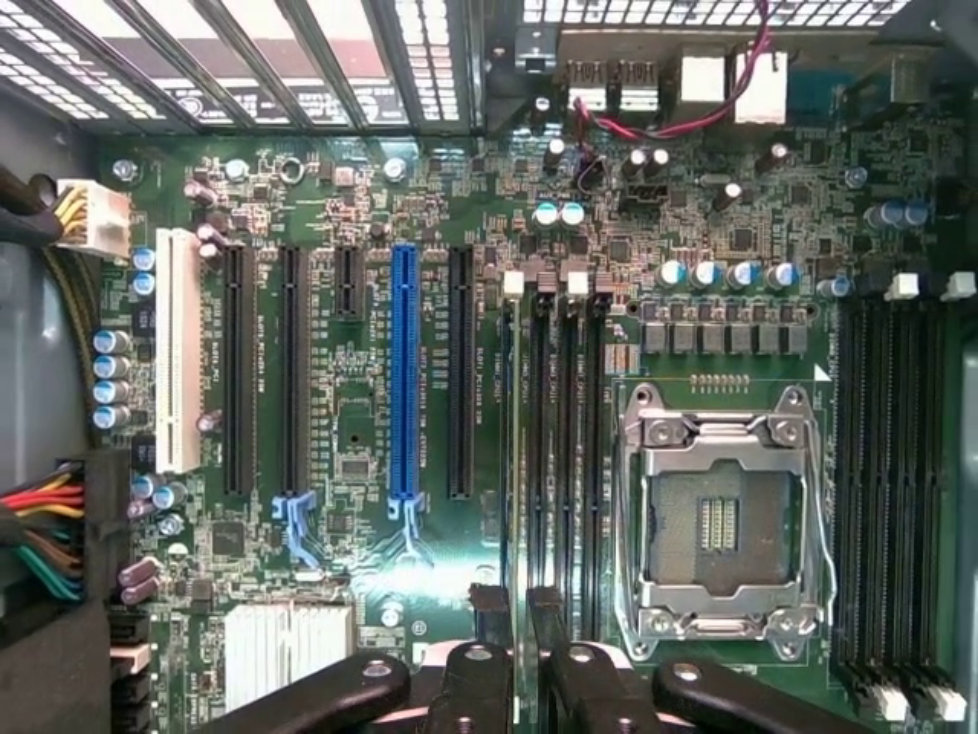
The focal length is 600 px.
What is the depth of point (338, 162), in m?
0.22
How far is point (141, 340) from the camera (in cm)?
22.4
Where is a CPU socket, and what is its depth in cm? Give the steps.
Location: (722, 542)
Edges: (724, 412), (724, 638)
Apparent size = 638 - 412 = 226 px
Actual size: about 8.4 cm
Depth = focal length * actual size / apparent size = 600 * 8.4 / 226 = 22.3 cm
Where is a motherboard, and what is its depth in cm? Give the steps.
Location: (425, 370)
Edges: (104, 435), (845, 412)
Apparent size = sqrt((845 - 104)^2 + (435 - 412)^2) = 741 px
Actual size: about 27.9 cm
Depth = focal length * actual size / apparent size = 600 * 27.9 / 741 = 22.6 cm
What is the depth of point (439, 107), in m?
0.20
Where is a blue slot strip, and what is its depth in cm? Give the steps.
Location: (405, 314)
Edges: (403, 500), (405, 245)
Apparent size = sqrt((405 - 403)^2 + (500 - 245)^2) = 255 px
Actual size: about 9.1 cm
Depth = focal length * actual size / apparent size = 600 * 9.1 / 255 = 21.4 cm
